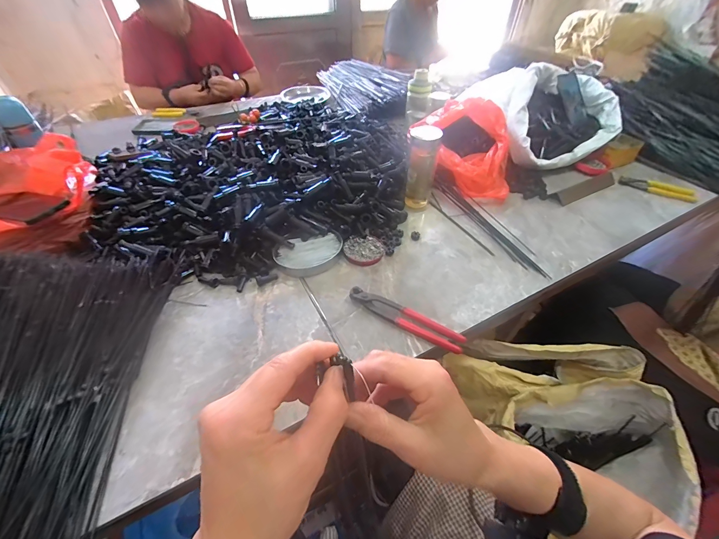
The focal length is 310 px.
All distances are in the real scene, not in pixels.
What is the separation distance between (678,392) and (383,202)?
0.707 m

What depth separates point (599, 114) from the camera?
847mm

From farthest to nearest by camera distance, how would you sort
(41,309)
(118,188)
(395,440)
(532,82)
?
(532,82) → (118,188) → (41,309) → (395,440)

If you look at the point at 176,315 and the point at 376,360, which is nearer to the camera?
the point at 376,360

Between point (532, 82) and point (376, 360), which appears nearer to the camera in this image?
point (376, 360)

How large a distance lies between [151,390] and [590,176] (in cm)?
107.9

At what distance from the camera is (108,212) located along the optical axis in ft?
2.019

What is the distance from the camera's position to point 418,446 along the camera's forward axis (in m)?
0.219

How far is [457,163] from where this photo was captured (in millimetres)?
736

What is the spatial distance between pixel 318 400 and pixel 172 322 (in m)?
0.411

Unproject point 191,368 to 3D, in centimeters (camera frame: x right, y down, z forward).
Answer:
(-24.4, 14.4, 45.0)

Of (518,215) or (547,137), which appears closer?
(518,215)

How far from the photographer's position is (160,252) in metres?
0.565

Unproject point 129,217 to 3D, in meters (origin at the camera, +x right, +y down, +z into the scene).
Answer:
(-0.454, -0.102, 0.612)

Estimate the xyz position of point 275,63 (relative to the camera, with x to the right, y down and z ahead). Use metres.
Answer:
(-0.489, -1.197, 1.800)

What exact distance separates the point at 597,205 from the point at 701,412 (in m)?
0.457

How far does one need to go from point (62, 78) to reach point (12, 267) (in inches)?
56.78

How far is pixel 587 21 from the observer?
5.744ft

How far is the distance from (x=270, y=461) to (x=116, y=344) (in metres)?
0.387

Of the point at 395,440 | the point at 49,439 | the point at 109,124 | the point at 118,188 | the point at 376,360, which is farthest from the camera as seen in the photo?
the point at 109,124

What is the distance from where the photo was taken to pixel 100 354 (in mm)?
413

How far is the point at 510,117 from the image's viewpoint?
2.648ft

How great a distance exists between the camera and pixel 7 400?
0.360m
